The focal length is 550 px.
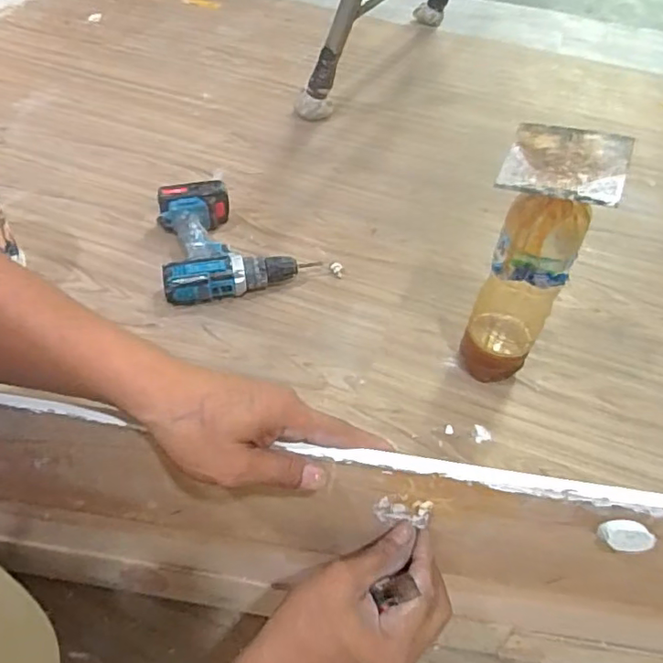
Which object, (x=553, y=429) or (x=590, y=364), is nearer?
(x=553, y=429)

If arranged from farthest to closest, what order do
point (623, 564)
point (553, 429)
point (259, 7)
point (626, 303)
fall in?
1. point (259, 7)
2. point (626, 303)
3. point (553, 429)
4. point (623, 564)

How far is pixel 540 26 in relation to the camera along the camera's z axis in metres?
1.447

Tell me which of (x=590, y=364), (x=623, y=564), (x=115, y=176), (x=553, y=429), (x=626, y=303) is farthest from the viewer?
(x=115, y=176)

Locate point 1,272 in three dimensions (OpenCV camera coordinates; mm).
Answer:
(-204, -36, 340)

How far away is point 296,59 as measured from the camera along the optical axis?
1246 millimetres

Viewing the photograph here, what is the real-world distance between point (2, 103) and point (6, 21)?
0.348m

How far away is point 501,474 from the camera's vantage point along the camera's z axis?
1.180ft

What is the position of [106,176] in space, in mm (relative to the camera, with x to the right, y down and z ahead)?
(-395, -272, 961)

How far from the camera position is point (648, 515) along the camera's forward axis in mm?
355

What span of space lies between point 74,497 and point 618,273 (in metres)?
0.821

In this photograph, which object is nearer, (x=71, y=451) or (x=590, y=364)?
(x=71, y=451)

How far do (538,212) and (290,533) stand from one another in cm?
37.7

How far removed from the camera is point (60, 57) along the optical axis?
120.8cm

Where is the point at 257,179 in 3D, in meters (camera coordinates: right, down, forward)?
(-0.133, -0.273, 0.981)

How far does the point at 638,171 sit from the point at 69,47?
125.7cm

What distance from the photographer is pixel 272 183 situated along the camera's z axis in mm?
979

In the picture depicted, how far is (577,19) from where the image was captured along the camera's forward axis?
4.862 ft

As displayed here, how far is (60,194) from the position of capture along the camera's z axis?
922mm

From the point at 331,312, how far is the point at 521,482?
0.471 metres

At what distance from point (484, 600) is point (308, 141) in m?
0.858

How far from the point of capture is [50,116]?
3.478ft

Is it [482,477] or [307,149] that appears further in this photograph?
[307,149]
